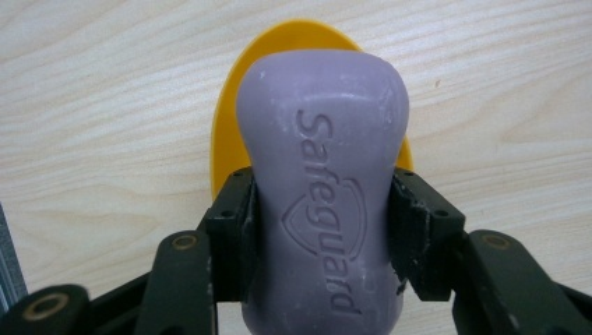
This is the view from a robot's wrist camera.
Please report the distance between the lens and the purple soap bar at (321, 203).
8 centimeters

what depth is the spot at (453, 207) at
7 centimeters

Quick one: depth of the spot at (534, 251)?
18 centimeters

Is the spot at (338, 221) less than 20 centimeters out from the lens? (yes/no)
yes

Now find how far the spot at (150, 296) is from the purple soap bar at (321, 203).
4 centimeters

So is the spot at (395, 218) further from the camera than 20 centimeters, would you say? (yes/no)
no

